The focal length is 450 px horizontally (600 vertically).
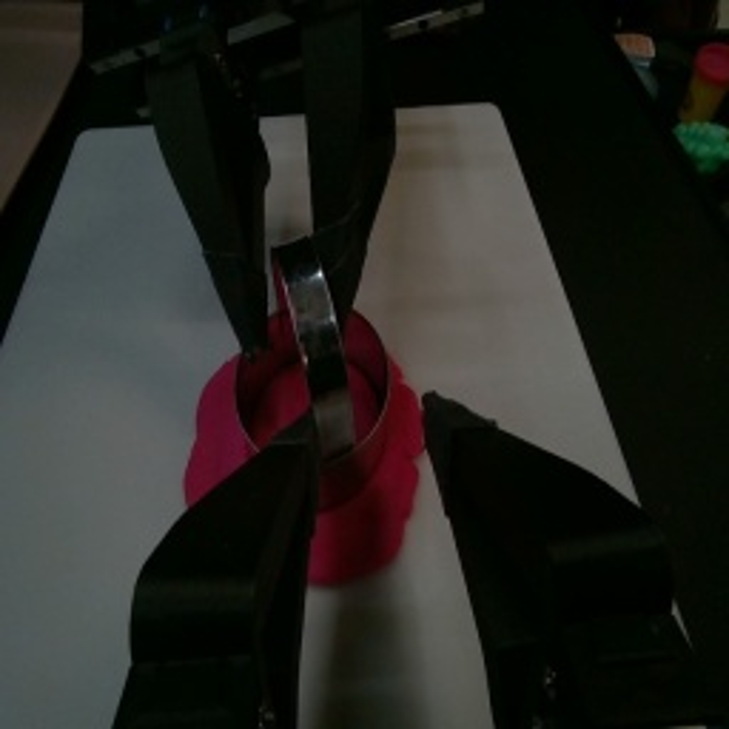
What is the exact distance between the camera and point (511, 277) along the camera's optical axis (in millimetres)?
214

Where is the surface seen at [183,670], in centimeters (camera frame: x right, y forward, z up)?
(-2.8, 6.9, -3.6)

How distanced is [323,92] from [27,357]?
16.0 centimetres

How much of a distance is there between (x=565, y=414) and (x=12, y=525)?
21.6 centimetres

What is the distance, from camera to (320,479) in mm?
144

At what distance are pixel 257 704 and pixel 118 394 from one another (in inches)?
5.79

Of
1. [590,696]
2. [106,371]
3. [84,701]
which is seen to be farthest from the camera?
[106,371]

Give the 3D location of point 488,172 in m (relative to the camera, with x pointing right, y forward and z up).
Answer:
(0.069, 0.247, 0.081)

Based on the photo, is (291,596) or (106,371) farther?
(106,371)

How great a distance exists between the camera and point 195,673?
69 mm

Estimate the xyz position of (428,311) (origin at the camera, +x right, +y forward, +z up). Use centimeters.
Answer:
(2.9, 20.3, 1.8)

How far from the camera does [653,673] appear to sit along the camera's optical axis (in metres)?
0.066

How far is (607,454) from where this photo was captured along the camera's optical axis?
177 millimetres

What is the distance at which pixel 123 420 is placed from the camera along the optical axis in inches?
7.16

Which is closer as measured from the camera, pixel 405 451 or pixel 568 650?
pixel 568 650

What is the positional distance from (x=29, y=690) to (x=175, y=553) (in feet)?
0.362

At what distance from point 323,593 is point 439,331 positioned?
0.097 m

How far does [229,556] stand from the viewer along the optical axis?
0.250 ft

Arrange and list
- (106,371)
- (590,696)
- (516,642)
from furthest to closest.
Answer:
(106,371) → (516,642) → (590,696)

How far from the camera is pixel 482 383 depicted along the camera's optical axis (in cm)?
18.8

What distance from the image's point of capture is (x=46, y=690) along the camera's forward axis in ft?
0.461

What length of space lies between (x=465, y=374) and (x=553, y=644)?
12.1 centimetres

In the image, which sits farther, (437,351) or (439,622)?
(437,351)
